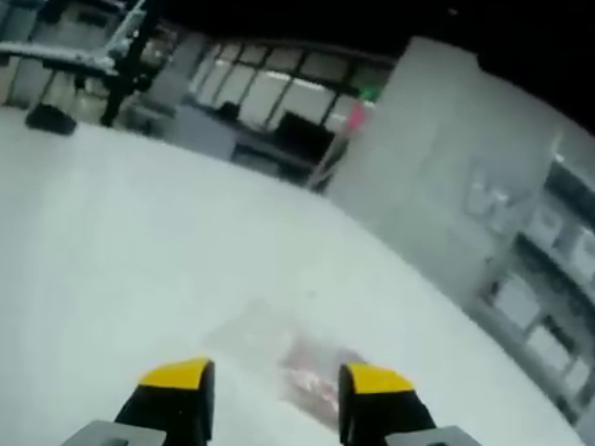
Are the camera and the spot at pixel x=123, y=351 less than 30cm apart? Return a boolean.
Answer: true
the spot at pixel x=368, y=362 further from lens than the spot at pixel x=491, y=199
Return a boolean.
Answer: false
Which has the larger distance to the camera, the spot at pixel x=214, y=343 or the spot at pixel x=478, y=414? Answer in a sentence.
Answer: It's the spot at pixel x=478, y=414.
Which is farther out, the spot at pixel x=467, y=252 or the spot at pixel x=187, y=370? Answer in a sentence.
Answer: I'd go with the spot at pixel x=467, y=252.
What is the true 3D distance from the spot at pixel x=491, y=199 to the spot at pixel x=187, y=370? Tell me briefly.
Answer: Around 329.2cm, point to point.
